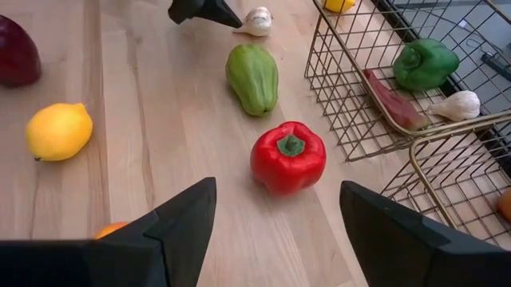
Query: A point one quarter of the way from the lemon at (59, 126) toward the white garlic bulb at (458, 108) lies on which side of the lemon, left or right?
Result: right
Query: Nudging the white garlic bulb so it sits nearer the image's vertical centre line means moving it which way, right or left?
Result: left
Query: Suppose the picture is rotated 360 degrees. Which side of the gripper would the dark red apple then be on, right or left?
Result: left
Query: To slide the lemon toward the centre of the photo, which side of it should I push, right or left?
Result: left
